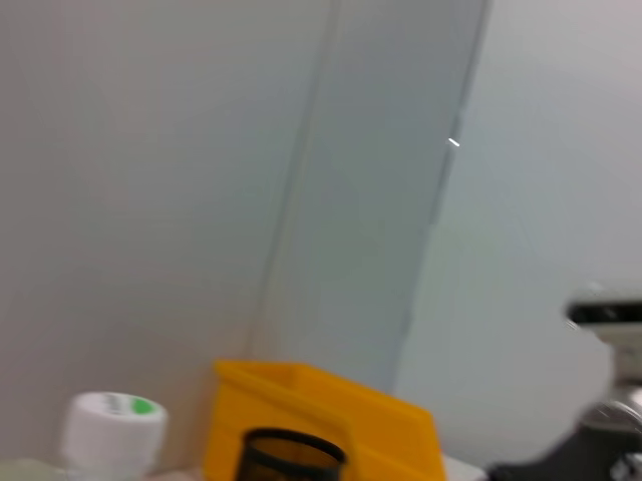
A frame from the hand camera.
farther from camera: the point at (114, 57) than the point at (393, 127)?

no

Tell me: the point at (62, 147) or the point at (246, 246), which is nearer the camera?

the point at (62, 147)

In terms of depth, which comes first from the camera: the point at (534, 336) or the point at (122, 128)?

the point at (122, 128)

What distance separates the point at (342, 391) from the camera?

~0.682 meters

